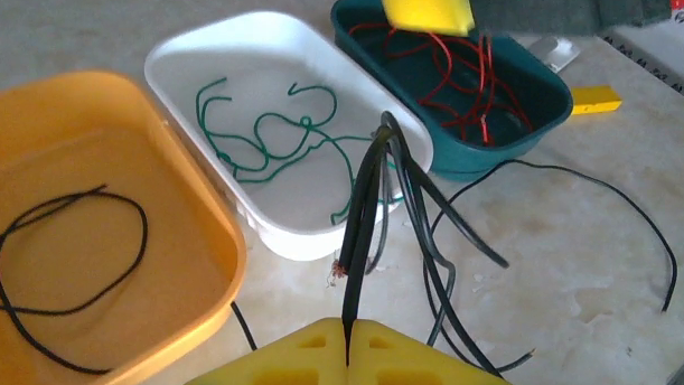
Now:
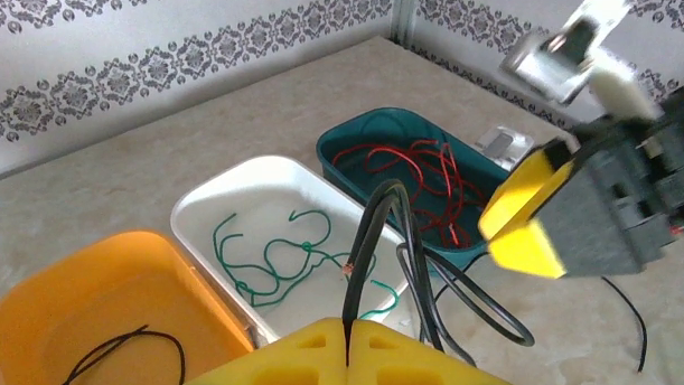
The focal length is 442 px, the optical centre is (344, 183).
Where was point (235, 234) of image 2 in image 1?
[222, 97]
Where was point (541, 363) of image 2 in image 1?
[556, 288]
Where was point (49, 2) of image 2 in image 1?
out of view
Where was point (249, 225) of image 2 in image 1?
[239, 91]
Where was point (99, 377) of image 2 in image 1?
[44, 235]
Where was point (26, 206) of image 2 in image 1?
out of view
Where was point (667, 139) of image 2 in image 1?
out of view
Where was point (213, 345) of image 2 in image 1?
[183, 217]
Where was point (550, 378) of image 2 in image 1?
[564, 305]
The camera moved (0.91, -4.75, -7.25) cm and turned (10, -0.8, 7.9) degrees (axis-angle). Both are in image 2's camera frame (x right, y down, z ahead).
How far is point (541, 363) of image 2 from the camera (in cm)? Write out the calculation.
Match in image 1: (556, 288)
Lens distortion: small
With the camera's turn undone = (556, 288) rotated by (-10, 0.8, -7.9) degrees = (594, 341)
Disparity in x = 594 − 541 = 53 px
Pixels from centre = 594 − 344 = 250 px
Depth = (focal length × move right − pixels from centre × move ahead) ÷ disparity = (442 × 0.91 − 250 × (-7.25)) ÷ 53 = (402.22 − (-1812.5)) ÷ 53 = 2214.72 ÷ 53 = 41.8 cm
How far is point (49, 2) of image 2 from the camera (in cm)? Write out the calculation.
Match in image 1: out of view, so can't triangulate
Depth ≈ 52.7 cm
